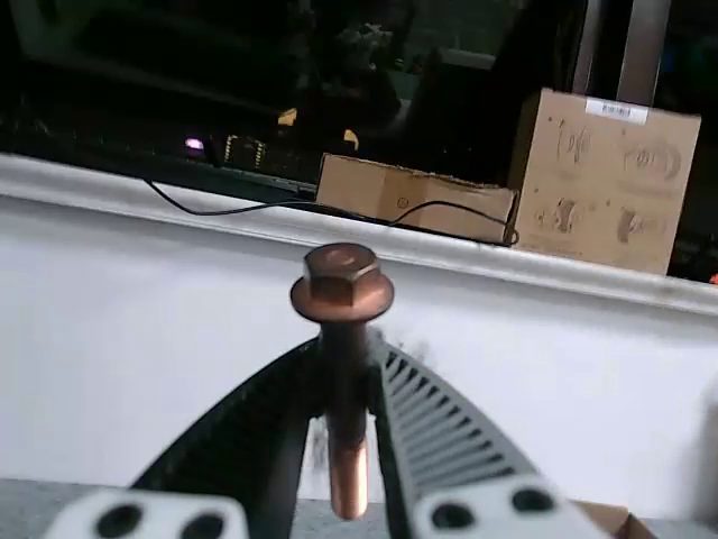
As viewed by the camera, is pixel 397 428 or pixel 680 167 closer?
pixel 397 428

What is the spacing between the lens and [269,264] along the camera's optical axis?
46.6 centimetres

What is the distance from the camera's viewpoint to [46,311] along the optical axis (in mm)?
431

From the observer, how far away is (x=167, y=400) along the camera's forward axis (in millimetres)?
455

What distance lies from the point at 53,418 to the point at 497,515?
47.1 cm

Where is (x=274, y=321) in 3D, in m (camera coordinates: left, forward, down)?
(0.079, 0.469, 0.047)

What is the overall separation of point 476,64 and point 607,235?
0.991 feet

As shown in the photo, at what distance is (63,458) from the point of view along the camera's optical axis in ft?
1.445

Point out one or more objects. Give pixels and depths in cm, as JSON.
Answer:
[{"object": "bolt", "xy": [342, 336], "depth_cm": 11.4}]

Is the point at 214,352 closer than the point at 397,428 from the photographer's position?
No

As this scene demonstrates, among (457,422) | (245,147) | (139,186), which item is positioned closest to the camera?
(457,422)

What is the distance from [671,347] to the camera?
0.558m

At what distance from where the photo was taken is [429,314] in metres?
0.500

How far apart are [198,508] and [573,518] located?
5.3 cm

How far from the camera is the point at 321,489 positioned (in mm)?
485

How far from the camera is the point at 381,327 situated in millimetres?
491

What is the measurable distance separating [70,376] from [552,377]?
0.462m

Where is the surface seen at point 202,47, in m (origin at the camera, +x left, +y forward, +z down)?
(0.193, 0.627, -0.276)
